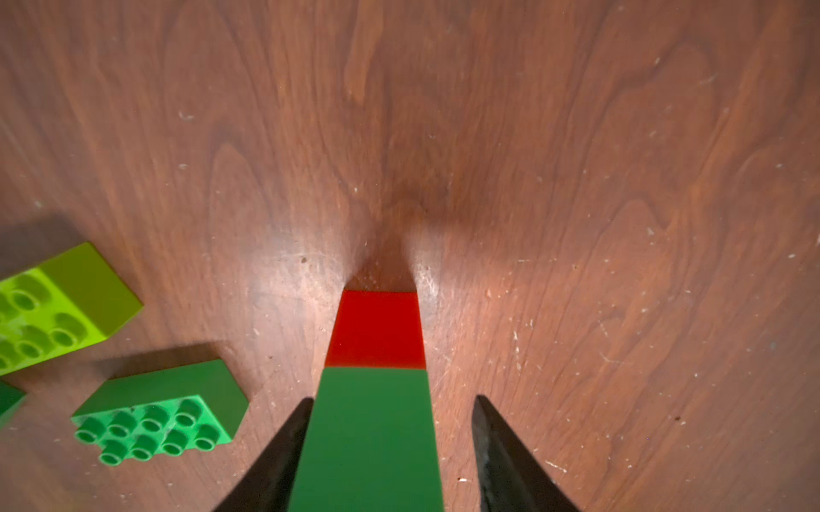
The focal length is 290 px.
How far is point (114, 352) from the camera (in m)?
0.135
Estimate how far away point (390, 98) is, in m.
0.093
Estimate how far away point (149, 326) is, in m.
0.129
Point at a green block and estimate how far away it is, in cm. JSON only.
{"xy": [372, 434], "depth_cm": 6.9}
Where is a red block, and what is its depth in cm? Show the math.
Position in the image: (376, 327)
Opposite edges: (333, 328), (421, 330)
Apparent size = √((421 - 333)² + (330 - 328)²) = 88 px
Actual size ≈ 3.1 cm
Distance = focal length × actual size / apparent size = 290 × 3.1 / 88 = 10.2 cm
